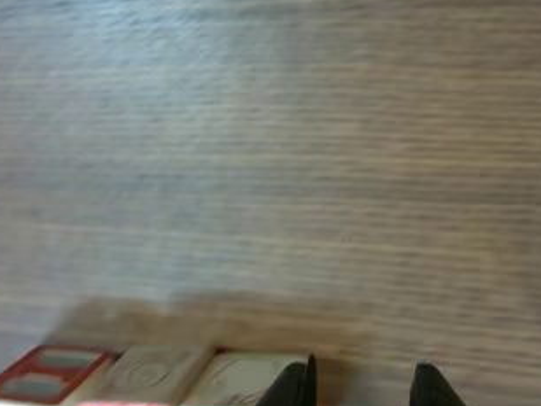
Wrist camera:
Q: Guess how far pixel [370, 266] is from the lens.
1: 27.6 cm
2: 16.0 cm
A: 2
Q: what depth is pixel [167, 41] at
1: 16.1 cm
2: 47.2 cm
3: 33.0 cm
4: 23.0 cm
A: 1
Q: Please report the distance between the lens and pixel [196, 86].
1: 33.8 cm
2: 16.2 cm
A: 2
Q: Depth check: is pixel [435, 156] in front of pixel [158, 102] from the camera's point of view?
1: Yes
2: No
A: 1
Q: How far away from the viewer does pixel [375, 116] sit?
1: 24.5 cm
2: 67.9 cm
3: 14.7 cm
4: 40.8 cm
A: 3
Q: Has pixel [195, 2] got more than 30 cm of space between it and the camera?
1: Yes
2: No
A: 2
